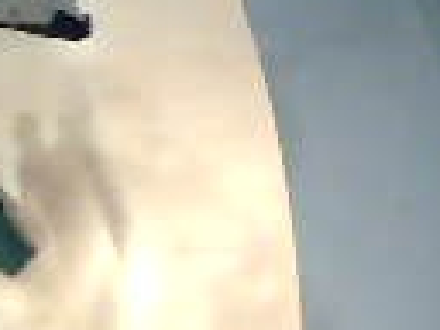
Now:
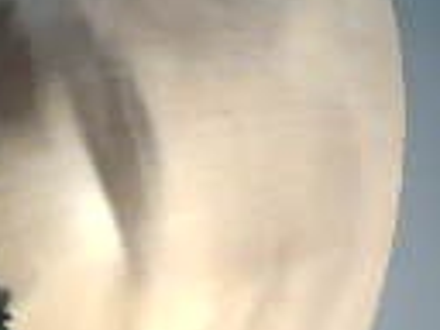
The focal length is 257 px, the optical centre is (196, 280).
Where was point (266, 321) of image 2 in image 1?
[172, 292]
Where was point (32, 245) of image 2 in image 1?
[61, 233]
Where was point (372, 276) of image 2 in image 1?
[272, 282]
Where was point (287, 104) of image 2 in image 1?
[169, 181]
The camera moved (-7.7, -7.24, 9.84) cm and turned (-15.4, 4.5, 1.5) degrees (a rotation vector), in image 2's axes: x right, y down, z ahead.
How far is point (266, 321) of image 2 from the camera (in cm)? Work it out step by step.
In image 1: (172, 292)
Lens distortion: small
Corrected for the turn = (172, 292) rotated by (15.4, -4.5, -1.5) degrees = (150, 223)
Disparity in x = 150 − 266 = -116 px
Pixels from centre = 150 − 196 = -46 px
Depth = (focal length × move right − pixels from centre × move ahead) / disparity = (257 × (-7.7) − (-46) × 9.84) / (-116) = (-1978.9 − (-452.64)) / (-116) = -1526.26 / (-116) = 13.2 cm
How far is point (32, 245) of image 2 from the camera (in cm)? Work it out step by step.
In image 1: (61, 233)
Lens distortion: too large to triangulate
Estimated depth ≈ 6.5 cm
